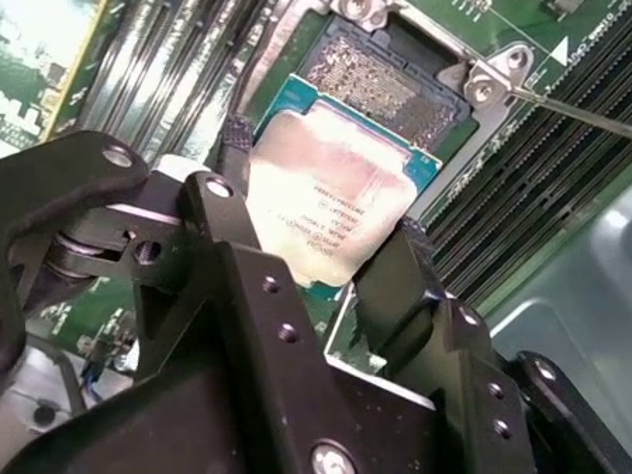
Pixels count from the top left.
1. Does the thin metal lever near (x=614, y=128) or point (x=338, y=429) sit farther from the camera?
thin metal lever near (x=614, y=128)
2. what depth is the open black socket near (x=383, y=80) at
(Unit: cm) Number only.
17.0
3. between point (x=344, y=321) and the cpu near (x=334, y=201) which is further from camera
point (x=344, y=321)
